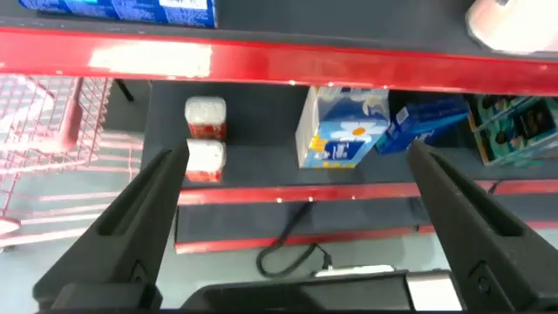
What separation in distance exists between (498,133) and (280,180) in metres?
0.554

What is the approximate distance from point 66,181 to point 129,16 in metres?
1.137

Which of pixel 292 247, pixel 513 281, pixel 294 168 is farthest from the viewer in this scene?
pixel 292 247

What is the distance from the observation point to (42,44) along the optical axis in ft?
0.818

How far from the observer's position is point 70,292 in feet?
0.208

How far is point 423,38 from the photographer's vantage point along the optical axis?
0.293m

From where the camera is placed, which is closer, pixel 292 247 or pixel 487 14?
pixel 487 14

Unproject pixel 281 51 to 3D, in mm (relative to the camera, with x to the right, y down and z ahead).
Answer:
(3, -103, 268)

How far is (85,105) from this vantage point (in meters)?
0.544

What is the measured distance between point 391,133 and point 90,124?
622mm

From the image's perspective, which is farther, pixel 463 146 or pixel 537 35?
pixel 463 146

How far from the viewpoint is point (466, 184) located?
0.097 metres

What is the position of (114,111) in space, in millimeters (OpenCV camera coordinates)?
(-701, -219, 1236)

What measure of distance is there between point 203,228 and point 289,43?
816 mm

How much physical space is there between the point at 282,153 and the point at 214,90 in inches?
9.72

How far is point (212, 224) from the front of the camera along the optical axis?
3.196 feet

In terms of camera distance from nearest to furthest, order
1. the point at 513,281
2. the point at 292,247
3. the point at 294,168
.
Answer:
the point at 513,281 < the point at 294,168 < the point at 292,247

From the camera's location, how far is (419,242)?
1169mm

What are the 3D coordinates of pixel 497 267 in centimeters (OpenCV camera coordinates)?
(5.7, 2.7, 7.4)

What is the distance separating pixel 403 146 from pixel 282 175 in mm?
304

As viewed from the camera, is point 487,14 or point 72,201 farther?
point 72,201

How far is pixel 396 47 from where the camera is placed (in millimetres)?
285

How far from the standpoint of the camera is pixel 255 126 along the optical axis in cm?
71.3
